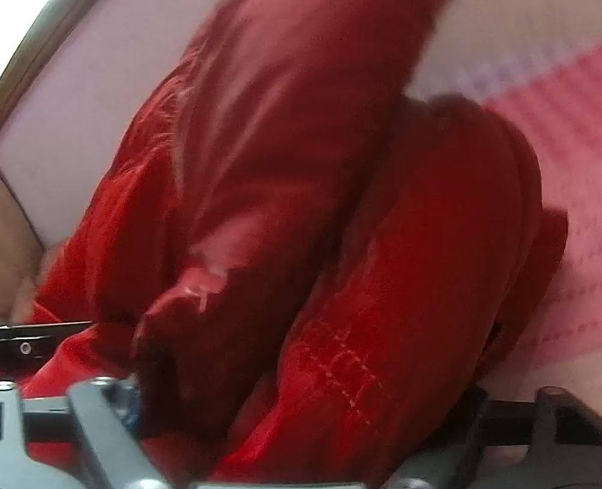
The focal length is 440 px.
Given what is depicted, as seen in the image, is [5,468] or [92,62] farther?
[92,62]

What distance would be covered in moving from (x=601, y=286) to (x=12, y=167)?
0.942m

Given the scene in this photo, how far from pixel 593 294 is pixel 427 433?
0.147 metres

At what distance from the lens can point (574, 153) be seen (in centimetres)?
26.6

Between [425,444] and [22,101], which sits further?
[22,101]

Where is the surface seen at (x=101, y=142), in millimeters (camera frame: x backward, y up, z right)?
(-633, 160, -304)

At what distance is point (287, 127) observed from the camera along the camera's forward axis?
0.089 m

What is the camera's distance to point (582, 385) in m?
0.142

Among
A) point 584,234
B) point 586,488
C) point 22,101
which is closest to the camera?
point 586,488

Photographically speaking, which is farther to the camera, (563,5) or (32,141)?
(32,141)

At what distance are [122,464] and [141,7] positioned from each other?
0.551 meters

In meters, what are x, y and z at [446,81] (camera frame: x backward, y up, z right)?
(-0.408, 0.161, 0.144)

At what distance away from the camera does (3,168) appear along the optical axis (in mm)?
774

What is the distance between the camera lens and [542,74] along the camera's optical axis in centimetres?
35.5

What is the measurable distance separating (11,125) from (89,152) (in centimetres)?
21.2

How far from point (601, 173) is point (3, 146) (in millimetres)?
928

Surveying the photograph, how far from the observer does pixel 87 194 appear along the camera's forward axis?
0.717m

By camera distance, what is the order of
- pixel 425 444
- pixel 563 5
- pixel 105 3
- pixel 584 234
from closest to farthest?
pixel 425 444, pixel 584 234, pixel 563 5, pixel 105 3

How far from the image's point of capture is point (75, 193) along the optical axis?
28.67 inches

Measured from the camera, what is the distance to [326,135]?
88 mm

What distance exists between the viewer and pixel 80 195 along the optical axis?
72.9cm

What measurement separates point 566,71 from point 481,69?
0.279ft

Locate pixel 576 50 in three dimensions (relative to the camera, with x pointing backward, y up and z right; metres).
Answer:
(-0.334, 0.181, 0.258)
